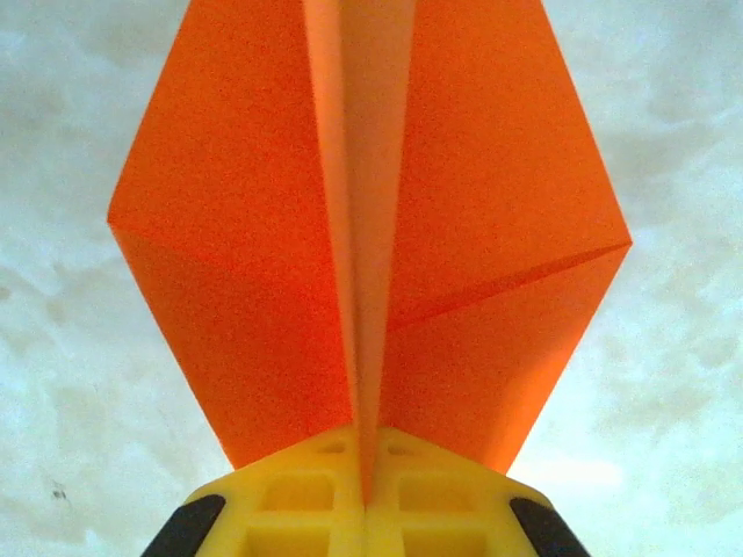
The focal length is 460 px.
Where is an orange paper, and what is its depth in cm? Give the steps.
Location: (303, 134)
Opposite edges: (121, 246), (628, 246)
Apparent size = 628 - 121 = 507 px
True size ≈ 9.3 cm
Distance from the camera = focal length × true size / apparent size = 460 × 9.3 / 507 = 8.4 cm
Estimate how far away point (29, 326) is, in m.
0.140
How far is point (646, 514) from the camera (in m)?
0.142
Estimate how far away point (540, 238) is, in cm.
8.4
